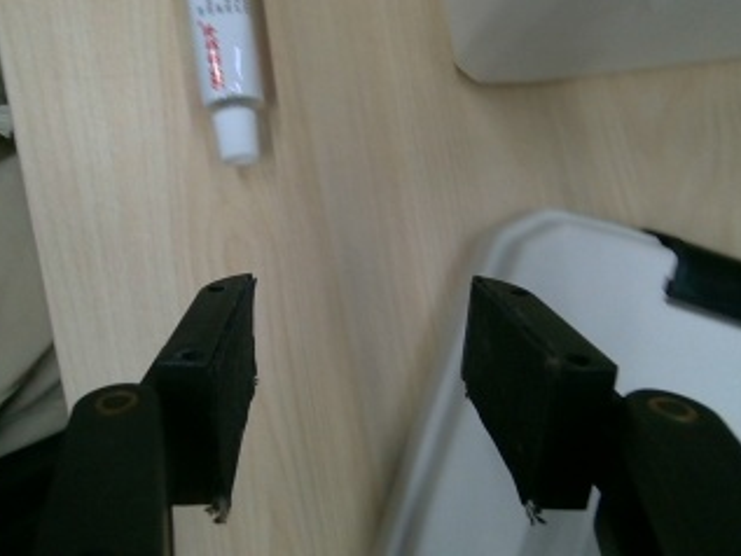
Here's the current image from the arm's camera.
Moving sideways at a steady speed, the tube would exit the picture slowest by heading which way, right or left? Right.
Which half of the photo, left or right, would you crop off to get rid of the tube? Left.
